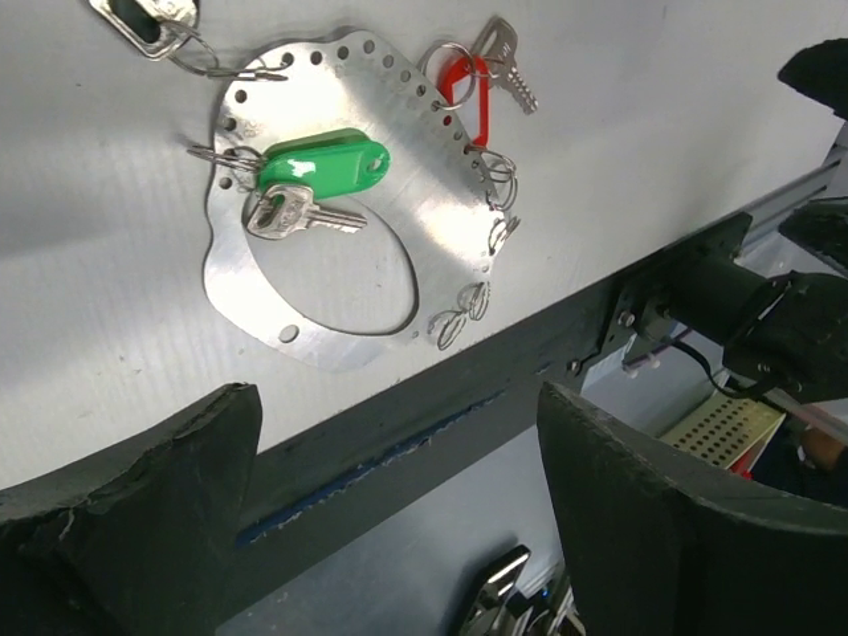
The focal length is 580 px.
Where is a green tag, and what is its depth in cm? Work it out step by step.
Location: (341, 168)
Endpoints: (323, 139), (323, 198)
Size in pixels = 198 - 139 = 59 px
Physical size ≈ 2.0 cm
Distance = focal length · physical size / size in pixels = 580 · 2.0 / 59 = 19.7 cm
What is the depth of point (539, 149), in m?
0.287
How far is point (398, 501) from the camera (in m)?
0.380
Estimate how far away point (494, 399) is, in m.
0.394
